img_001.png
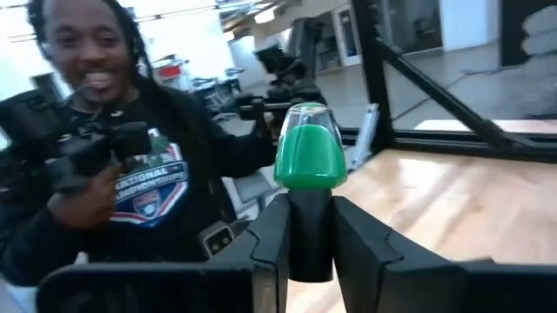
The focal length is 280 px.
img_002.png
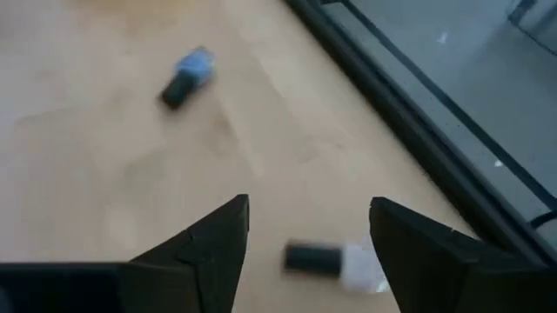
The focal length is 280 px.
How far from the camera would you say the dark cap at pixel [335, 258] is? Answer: 0.15 metres, roughly.
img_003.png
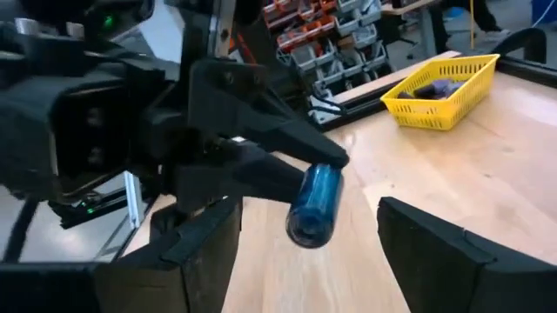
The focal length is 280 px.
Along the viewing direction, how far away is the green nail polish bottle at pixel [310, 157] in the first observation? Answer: Somewhere near 0.09 metres.
